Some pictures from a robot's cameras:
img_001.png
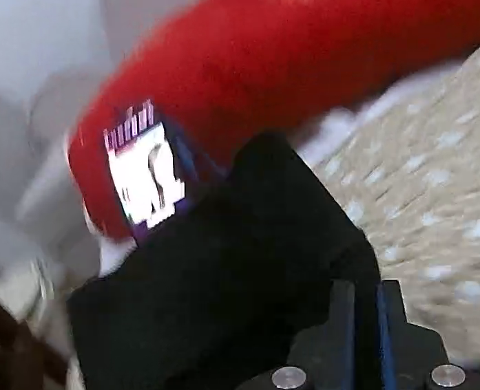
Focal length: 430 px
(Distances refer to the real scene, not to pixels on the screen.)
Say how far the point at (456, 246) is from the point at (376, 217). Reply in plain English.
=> 6.4 centimetres or so.
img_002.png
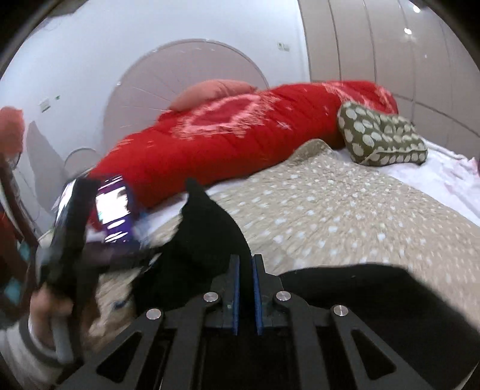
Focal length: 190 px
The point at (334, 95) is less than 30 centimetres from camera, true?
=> no
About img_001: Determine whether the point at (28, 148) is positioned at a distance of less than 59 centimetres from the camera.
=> no
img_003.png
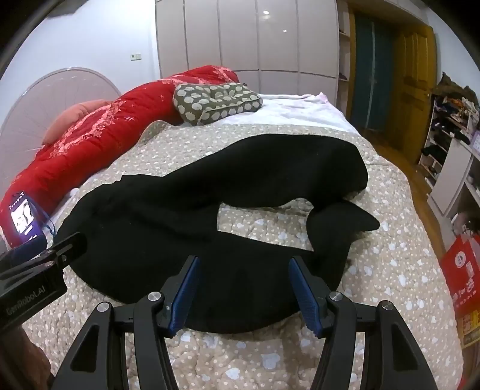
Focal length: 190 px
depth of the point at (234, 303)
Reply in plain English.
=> Estimated at 16.0 centimetres.
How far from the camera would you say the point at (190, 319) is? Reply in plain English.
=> 15.2 centimetres from the camera.
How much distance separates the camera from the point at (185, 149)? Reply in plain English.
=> It's 45.4 centimetres away.
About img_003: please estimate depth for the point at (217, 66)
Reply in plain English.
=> 101.9 centimetres, roughly.
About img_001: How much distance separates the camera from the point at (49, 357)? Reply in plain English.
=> It's roughly 67.1 centimetres from the lens.
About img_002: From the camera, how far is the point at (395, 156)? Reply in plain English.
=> Somewhere near 41.4 centimetres.
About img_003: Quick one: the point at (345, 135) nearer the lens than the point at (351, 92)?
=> yes
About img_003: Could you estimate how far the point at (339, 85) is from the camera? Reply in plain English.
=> Maybe 179.8 centimetres.
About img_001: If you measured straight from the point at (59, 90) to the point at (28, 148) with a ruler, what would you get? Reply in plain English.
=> 22.4 centimetres or so.
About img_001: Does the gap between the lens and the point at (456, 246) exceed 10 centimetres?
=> yes
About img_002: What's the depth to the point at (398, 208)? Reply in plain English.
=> About 28.2 centimetres.
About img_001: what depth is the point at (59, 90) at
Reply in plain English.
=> Maybe 125.3 centimetres.
